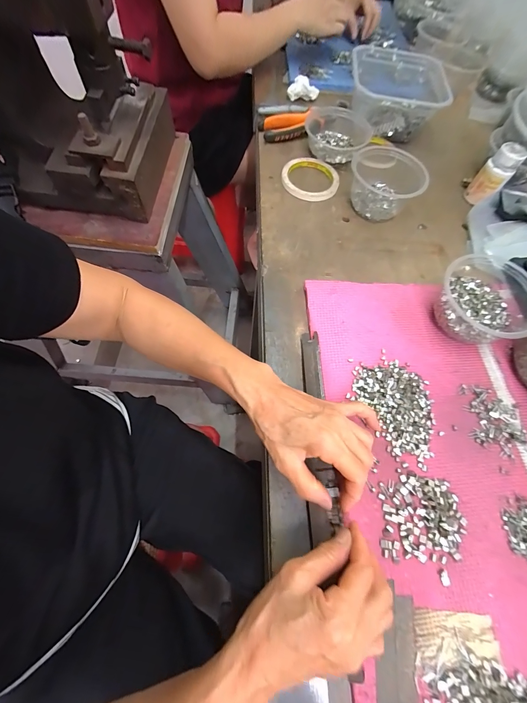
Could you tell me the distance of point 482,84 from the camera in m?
0.64

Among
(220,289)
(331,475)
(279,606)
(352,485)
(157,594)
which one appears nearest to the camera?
(279,606)

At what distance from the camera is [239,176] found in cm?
87.1

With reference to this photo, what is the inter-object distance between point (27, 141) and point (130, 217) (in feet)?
0.57

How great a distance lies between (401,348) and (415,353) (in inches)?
0.71

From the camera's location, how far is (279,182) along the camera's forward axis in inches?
19.44

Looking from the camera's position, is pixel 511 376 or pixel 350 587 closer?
pixel 350 587

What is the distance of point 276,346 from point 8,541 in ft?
0.97

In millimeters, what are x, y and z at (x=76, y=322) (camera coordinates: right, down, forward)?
(-179, -28, 278)

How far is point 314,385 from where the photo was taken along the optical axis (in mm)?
336

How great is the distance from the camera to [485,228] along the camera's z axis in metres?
0.47

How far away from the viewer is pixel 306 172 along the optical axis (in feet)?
1.68

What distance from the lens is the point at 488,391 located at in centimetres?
35.4

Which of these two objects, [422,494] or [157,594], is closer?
[422,494]

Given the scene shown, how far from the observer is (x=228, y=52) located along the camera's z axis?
57.3cm

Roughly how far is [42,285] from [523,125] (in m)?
0.70

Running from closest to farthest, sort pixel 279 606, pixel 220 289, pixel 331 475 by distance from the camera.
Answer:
pixel 279 606, pixel 331 475, pixel 220 289

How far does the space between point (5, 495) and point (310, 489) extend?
0.23 m

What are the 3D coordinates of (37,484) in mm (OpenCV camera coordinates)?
(-177, 105, 228)

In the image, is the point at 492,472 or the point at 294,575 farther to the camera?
the point at 492,472

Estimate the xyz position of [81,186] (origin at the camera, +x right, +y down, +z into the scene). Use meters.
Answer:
(-0.274, -0.247, 0.436)

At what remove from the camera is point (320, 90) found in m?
0.62

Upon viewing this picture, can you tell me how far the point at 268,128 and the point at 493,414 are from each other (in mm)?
590
